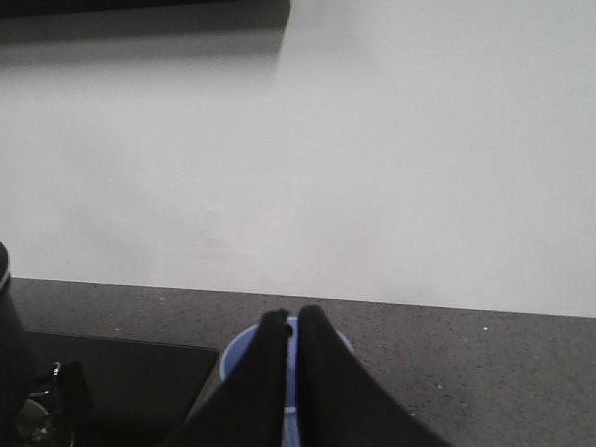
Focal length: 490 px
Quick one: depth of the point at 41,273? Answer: Approximately 63.0 cm.
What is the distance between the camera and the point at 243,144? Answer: Approximately 49.5 cm.
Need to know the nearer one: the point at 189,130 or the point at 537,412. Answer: The point at 537,412.
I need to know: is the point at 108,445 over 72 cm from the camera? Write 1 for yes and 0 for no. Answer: 0
